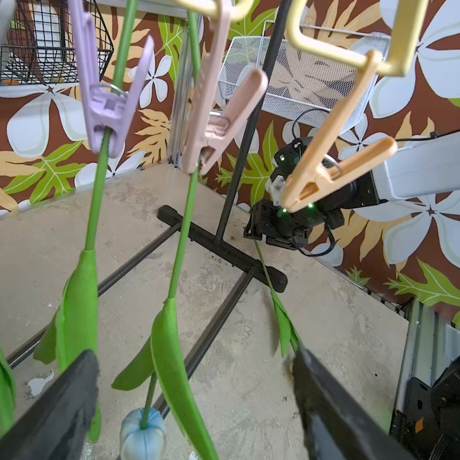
Which way should I jog the tool to line it up with the orange clothespin near (313,181), left or right? -> Right, no doubt.
What's the vertical misalignment between the gripper heading and the orange clothespin near (313,181), seen in the wrist cam, in cm? -> Approximately 3.2 cm up.
